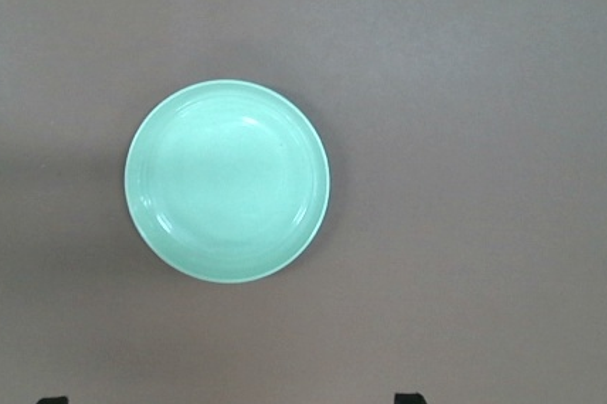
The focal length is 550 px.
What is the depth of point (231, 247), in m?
0.563
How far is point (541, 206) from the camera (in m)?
0.548
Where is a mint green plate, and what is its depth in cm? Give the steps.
Pixel: (226, 180)
Edge pixels: (125, 181), (328, 181)
Apparent size = 328 − 125 = 203 px
Physical size ≈ 19.7 cm
Depth = focal length × physical size / apparent size = 550 × 19.7 / 203 = 53.4 cm
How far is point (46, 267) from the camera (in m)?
0.580
